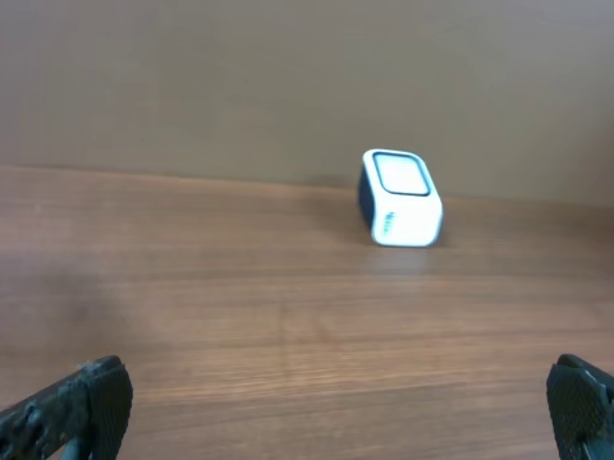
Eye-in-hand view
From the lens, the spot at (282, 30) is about 0.535 m away.
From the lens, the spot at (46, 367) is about 0.310 m away.
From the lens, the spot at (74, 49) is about 0.517 m away.
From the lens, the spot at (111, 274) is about 0.408 m away.
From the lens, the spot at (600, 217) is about 0.716 m away.
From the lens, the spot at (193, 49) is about 0.534 m away.
